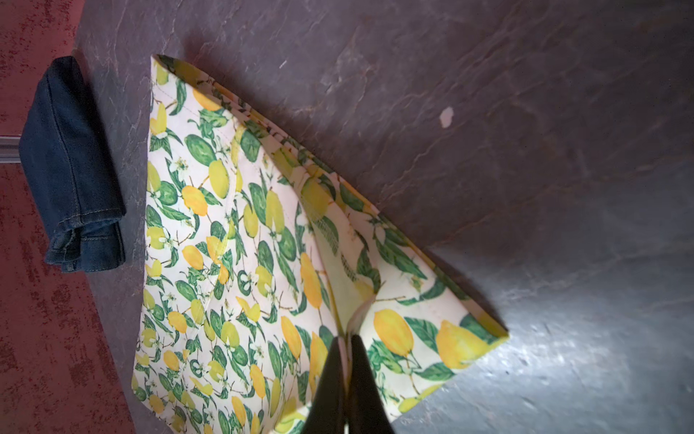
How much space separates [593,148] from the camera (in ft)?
0.271

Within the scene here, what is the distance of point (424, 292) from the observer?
0.371ft

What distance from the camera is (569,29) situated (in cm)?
8.1

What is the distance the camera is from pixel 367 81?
119 mm

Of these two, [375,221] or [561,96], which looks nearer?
[561,96]

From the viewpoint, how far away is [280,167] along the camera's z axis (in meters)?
0.125

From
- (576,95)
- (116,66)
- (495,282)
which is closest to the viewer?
(576,95)

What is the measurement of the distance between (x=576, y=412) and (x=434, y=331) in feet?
0.191

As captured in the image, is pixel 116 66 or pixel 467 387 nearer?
pixel 467 387

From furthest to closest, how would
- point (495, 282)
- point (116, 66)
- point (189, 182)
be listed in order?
point (116, 66) → point (189, 182) → point (495, 282)

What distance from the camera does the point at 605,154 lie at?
8.1cm

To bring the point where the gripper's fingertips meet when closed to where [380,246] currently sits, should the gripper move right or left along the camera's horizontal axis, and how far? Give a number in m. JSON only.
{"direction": "right", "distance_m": 0.019}

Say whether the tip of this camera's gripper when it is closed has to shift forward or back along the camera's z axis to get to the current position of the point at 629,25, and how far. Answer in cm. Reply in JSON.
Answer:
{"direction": "back", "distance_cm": 2.0}

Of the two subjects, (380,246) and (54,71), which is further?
(54,71)

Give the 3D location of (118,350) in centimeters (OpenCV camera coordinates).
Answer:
(-39.7, 23.1, 43.2)

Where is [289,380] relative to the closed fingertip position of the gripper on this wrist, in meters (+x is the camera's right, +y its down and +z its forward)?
(-0.032, 0.048, 0.058)

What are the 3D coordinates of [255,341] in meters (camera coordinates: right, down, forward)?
(-0.064, 0.090, 0.180)

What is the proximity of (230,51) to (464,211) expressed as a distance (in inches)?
6.83

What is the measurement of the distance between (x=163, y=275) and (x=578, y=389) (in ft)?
0.948

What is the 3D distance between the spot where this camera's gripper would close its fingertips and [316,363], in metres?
0.037

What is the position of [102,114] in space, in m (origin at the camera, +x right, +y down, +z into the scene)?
(-0.291, -0.110, 0.296)

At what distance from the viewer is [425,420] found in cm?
13.3

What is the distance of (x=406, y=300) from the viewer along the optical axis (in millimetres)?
117

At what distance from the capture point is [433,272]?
114mm

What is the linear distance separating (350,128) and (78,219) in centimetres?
33.8

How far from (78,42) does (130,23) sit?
147 millimetres

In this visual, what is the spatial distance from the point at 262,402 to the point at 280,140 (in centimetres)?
18.3
